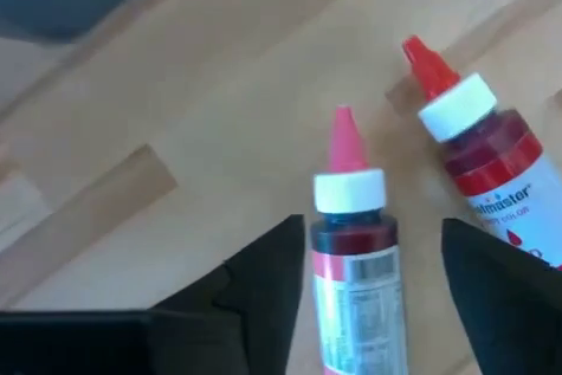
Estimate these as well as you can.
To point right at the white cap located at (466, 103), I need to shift 35 millimeters to the right and 30 millimeters up.
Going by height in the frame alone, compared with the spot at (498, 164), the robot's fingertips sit lower.
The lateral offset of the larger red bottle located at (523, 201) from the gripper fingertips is 55 millimeters to the right.
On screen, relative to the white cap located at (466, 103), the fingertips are lower.
